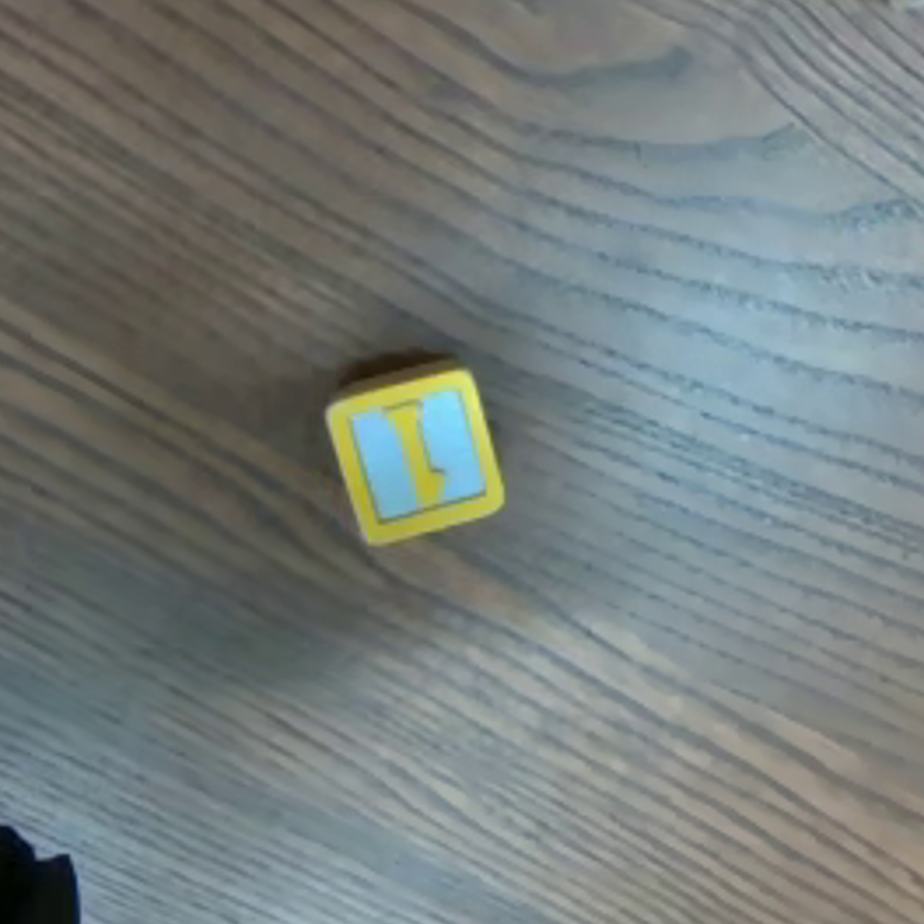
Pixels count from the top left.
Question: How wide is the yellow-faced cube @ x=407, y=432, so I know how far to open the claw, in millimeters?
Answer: I'd say 29 millimeters.

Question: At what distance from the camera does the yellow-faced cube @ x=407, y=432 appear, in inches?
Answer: 8.8 inches.

